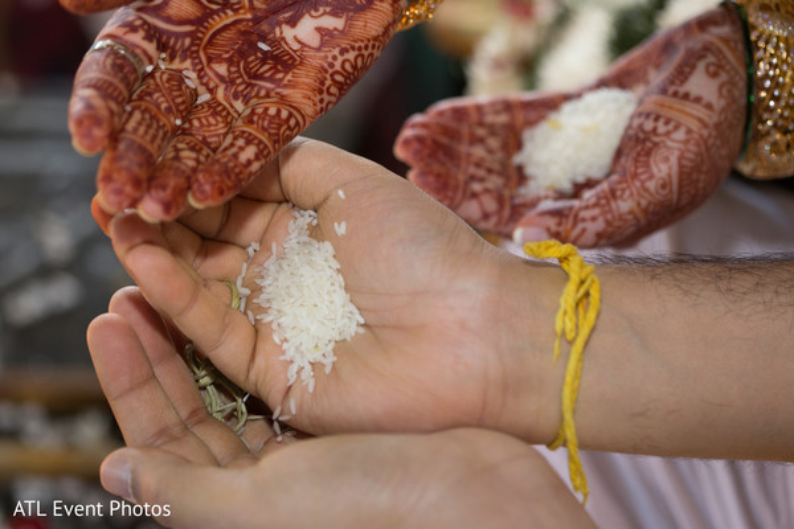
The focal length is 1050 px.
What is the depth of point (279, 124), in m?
0.340
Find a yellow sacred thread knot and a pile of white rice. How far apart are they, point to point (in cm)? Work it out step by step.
Yellow sacred thread knot: at (577, 336), depth ≈ 33.3 cm
Pile of white rice: at (306, 300), depth ≈ 34.3 cm
Gap across the image ≈ 8.7 cm
Depth gap = 34.3 - 33.3 = 1.0 cm
Straight-line distance = √(gap across the image² + depth gap²) = √(8.7² + 1.0²) = 8.8 cm
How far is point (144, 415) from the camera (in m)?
0.327
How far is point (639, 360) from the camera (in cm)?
33.3
